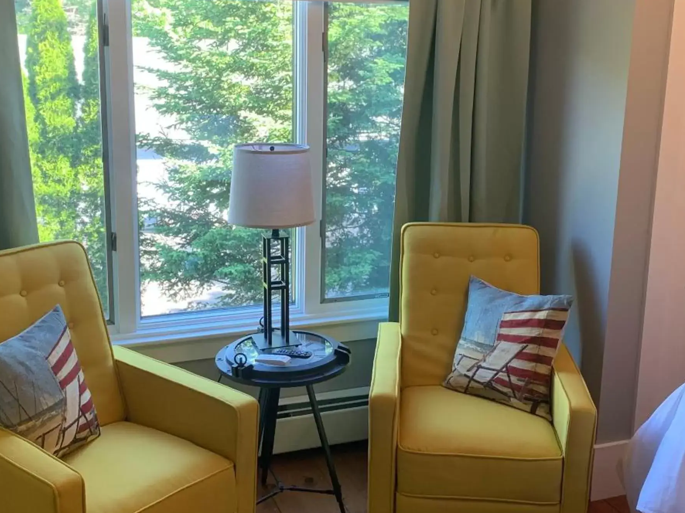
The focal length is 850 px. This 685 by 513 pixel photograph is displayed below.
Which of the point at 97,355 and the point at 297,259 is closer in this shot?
the point at 97,355

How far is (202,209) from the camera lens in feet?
9.87

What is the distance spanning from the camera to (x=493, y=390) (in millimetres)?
2648

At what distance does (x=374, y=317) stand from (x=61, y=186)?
1.23m

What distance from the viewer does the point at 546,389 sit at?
260 centimetres

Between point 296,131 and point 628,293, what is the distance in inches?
50.6

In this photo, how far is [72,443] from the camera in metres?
2.26

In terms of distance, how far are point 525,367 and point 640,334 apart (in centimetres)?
53

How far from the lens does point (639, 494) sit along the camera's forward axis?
2418 millimetres

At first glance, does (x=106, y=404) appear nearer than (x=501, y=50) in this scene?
Yes

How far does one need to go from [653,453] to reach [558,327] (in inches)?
17.9

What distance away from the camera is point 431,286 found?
2872 mm

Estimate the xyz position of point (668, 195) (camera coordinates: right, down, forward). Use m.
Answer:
(1.07, -0.20, 2.75)

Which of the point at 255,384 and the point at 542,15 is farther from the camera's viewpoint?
the point at 542,15

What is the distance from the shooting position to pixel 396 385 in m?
2.44

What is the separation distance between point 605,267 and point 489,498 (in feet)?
2.95

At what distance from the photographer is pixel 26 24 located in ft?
8.69

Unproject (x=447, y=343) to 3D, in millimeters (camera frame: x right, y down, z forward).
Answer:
(355, 294, 2857)

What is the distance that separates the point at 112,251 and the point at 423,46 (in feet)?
4.21

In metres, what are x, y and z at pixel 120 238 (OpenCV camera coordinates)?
(-0.75, -0.06, 2.90)

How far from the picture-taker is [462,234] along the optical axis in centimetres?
290
